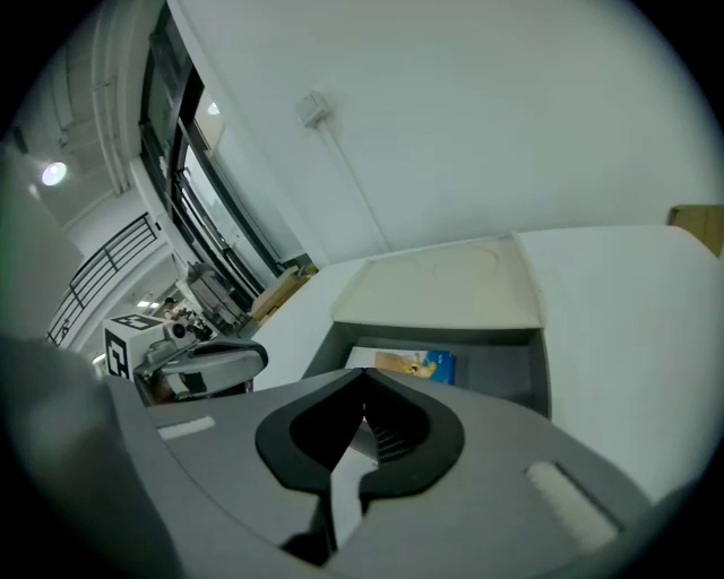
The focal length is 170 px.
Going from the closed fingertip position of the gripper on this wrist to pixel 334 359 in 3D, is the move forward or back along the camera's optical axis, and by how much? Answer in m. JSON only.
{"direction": "forward", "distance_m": 0.124}

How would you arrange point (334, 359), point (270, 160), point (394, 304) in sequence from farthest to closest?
point (270, 160), point (334, 359), point (394, 304)

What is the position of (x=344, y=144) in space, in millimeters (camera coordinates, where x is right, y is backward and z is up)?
(-55, -411, 417)

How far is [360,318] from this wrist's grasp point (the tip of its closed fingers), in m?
0.109

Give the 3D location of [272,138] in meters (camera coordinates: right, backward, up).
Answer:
(-0.327, -0.453, 0.533)

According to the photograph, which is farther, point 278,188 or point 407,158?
point 278,188

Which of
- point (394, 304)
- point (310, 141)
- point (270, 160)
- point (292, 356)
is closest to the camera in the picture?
point (394, 304)

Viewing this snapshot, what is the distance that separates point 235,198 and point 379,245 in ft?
4.758

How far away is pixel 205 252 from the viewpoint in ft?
6.983

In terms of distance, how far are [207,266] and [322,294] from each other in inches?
116.79

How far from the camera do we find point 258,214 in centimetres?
124.3

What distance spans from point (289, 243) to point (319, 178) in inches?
37.01

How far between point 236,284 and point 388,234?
286.1cm

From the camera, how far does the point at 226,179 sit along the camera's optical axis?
1.101 m

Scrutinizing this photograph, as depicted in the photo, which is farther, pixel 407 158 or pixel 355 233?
pixel 355 233

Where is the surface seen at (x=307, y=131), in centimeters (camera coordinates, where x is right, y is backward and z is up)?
(-17.6, -41.2, 48.8)

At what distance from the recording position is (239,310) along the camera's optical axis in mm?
2718

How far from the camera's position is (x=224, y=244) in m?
1.717

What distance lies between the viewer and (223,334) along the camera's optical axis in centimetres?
282.2

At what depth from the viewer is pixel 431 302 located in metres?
0.175

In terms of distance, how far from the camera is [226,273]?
7.654ft

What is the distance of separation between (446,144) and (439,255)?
1.086ft

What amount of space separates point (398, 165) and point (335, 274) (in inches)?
16.05

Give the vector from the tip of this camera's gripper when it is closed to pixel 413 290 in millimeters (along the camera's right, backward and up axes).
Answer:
(68, -98, 49)

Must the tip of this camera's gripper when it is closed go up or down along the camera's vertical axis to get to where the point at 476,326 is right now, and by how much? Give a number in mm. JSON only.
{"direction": "up", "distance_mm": 20}

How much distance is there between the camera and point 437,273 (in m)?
0.205

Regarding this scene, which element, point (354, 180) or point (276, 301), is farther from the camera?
point (276, 301)
